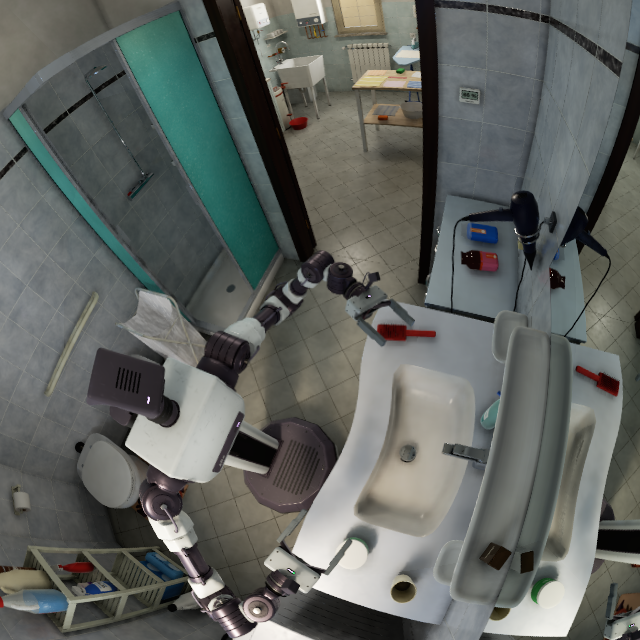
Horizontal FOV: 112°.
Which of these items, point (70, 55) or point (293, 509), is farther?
point (293, 509)

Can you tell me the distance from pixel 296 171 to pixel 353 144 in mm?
798

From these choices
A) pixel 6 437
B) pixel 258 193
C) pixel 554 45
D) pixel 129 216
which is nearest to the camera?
pixel 554 45

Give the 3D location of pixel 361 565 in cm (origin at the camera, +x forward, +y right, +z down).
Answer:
(74.3, 11.8, 70.0)

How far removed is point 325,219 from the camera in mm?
2856

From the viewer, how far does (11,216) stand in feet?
3.515

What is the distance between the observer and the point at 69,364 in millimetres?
1606

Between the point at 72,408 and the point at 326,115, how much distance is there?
4630mm

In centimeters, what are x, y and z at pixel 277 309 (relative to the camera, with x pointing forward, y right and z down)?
(100.8, -13.2, -3.3)

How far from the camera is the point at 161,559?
58.41 inches

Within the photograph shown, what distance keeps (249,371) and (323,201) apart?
5.811ft

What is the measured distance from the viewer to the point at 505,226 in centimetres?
136.8

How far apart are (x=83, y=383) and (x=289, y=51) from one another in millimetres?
5542

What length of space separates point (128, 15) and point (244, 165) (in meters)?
1.279

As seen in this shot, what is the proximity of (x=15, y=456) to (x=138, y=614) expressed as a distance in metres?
1.161

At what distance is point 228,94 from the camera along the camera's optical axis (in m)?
1.454

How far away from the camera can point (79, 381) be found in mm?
1691

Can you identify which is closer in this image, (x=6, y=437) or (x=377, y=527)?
(x=377, y=527)

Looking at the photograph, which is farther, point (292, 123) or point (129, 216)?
point (292, 123)

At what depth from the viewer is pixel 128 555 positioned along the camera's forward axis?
1.296 meters

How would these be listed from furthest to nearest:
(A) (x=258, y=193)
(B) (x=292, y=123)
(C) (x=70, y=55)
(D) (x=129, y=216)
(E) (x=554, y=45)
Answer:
(B) (x=292, y=123) → (A) (x=258, y=193) → (D) (x=129, y=216) → (C) (x=70, y=55) → (E) (x=554, y=45)

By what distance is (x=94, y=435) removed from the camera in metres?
1.728

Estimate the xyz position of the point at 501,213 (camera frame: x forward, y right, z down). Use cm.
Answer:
(85.8, 55.6, -32.6)
